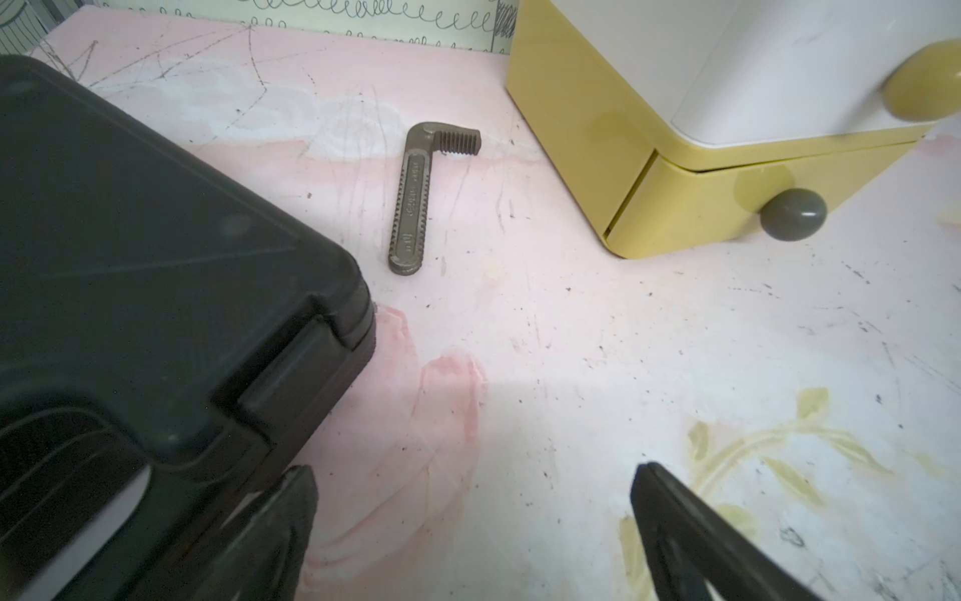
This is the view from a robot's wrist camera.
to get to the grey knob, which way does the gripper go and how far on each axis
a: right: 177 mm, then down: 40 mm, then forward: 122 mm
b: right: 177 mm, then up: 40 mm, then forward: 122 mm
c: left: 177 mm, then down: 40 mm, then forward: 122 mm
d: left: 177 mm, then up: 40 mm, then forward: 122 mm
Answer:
b
